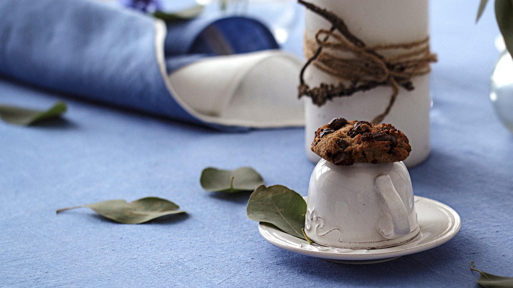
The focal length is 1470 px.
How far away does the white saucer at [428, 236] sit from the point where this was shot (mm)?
The white saucer at [428, 236] sits about 890 millimeters away.

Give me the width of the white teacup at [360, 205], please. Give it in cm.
6.3 centimeters or so.

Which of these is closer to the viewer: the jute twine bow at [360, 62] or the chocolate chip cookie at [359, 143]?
Pretty sure it's the chocolate chip cookie.

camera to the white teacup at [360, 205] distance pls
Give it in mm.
Approximately 871 millimeters.

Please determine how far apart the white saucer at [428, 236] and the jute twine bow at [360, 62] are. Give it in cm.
Estimated: 17.3 centimeters.

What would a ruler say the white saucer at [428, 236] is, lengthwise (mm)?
That's around 118 millimeters.

